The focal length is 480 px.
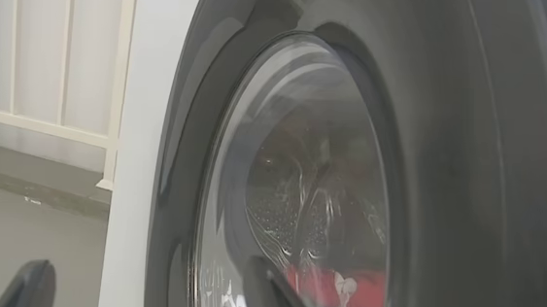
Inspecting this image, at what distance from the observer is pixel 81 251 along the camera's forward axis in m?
1.235

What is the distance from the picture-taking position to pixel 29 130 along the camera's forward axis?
1571 millimetres

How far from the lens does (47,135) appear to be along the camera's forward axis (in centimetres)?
157.0

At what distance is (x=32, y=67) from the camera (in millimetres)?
1465

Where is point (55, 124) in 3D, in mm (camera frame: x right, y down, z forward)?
(-704, -105, 1478)

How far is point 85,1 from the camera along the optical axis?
4.619 feet

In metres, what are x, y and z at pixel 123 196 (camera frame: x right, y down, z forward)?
(-0.178, 0.051, 0.554)

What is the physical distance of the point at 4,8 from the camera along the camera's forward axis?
1.429 meters

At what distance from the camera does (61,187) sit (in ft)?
4.711

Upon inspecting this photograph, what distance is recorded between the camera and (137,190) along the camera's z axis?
549mm

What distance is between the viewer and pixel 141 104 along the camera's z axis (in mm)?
531
